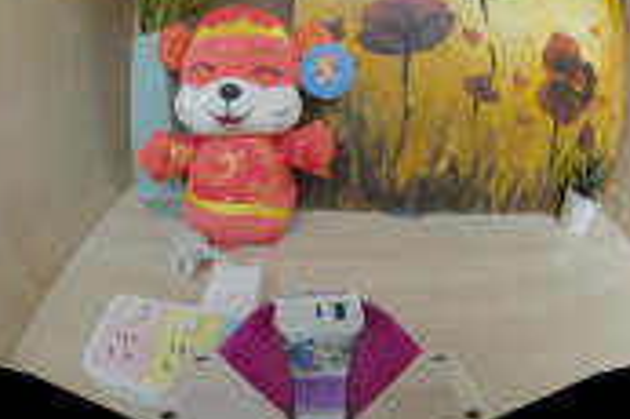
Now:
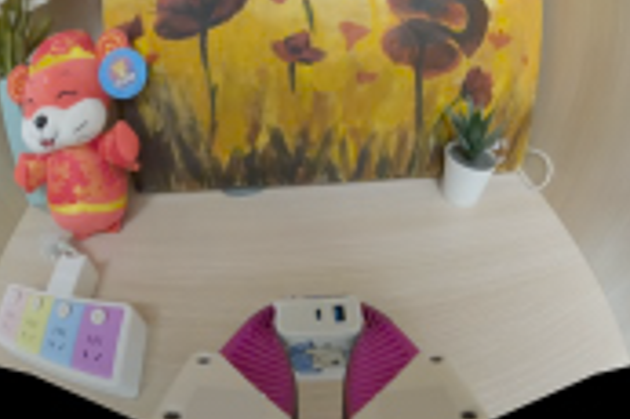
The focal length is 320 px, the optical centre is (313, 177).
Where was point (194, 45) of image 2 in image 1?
[397, 64]
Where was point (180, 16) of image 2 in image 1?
[385, 32]
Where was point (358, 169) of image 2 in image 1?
[506, 201]
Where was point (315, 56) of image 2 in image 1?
[493, 97]
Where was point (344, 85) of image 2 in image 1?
[509, 125]
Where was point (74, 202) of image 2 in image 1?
[242, 200]
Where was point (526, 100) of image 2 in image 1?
[612, 151]
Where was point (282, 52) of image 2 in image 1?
[470, 89]
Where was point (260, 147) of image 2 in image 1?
[438, 172]
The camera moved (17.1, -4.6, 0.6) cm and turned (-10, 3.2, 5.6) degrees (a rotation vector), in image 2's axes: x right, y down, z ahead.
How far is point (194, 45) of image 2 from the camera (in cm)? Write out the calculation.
Same point in image 1: (397, 64)
Lens distortion: too large to triangulate
Estimated depth ≈ 27.8 cm
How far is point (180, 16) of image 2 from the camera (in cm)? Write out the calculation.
Same point in image 1: (385, 32)
Lens distortion: too large to triangulate
Estimated depth ≈ 26.3 cm
